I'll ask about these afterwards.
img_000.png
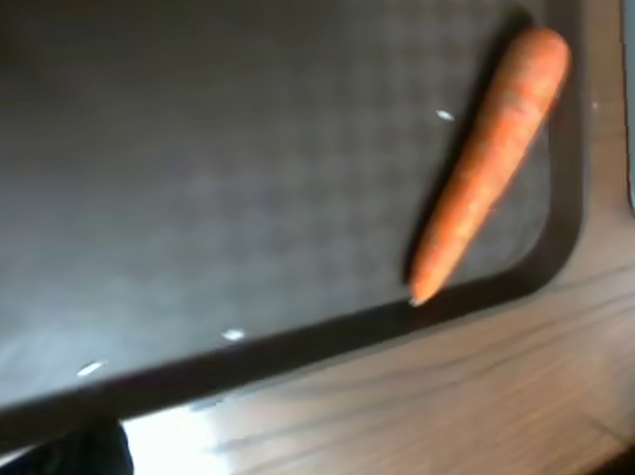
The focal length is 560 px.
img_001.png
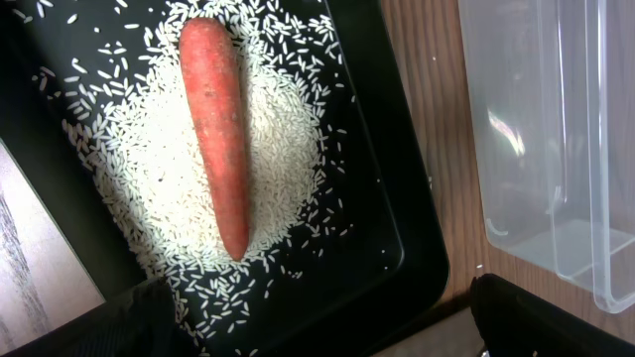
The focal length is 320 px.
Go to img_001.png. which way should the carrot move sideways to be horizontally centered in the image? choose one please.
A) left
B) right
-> B)
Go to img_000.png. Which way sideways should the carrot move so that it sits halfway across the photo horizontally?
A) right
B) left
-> B)
